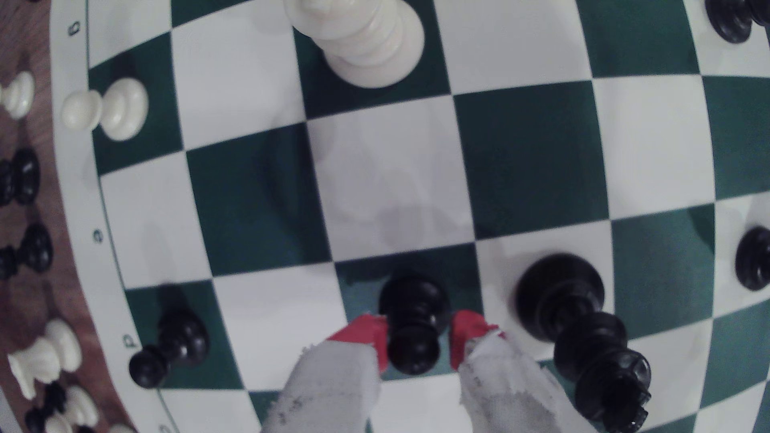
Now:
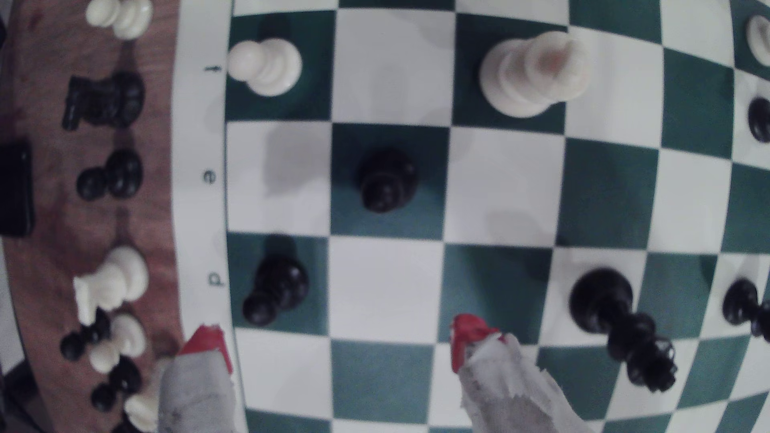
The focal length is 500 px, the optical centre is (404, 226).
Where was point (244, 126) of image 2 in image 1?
[114, 177]
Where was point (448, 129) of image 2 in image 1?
[304, 125]
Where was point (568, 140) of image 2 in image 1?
[457, 98]
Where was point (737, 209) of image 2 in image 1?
[726, 137]
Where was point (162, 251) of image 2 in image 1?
[82, 319]
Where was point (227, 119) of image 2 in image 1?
[100, 173]
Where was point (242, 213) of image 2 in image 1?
[131, 268]
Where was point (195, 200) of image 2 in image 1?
[92, 262]
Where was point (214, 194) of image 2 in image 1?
[106, 253]
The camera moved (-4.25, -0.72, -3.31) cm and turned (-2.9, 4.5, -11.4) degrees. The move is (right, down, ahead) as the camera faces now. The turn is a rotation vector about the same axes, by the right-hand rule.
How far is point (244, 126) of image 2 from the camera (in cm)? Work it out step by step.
In image 1: (114, 177)
Lens distortion: too large to triangulate
Depth by eye ≈ 15.4 cm
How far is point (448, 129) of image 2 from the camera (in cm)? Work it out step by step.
In image 1: (304, 125)
Lens distortion: small
With the camera's turn undone = (304, 125) rotated by (2.9, -4.5, 11.4) degrees = (286, 74)
Disparity in x = 286 - 448 = -162 px
Pixels from centre = 286 - 404 = -118 px
Depth = (focal length * move right - pixels from centre * move ahead) / disparity = (500 * (-4.25) - (-118) * (-3.31)) / (-162) = (-2125 - 390.58) / (-162) = -2515.58 / (-162) = 15.5 cm
